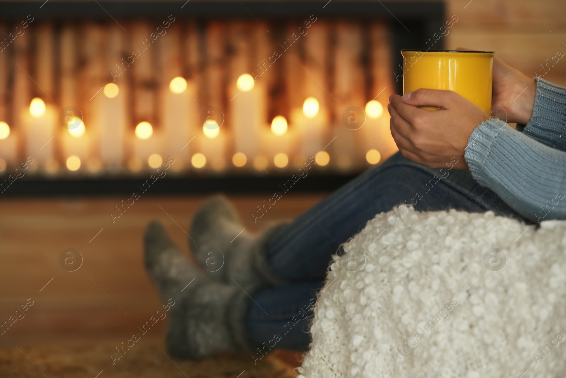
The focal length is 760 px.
Query: At what distance from the camera does the sweater sleeve cuff seen at (x=482, y=148) appear? Tell me briefly.
Result: Somewhere near 74.6 cm.
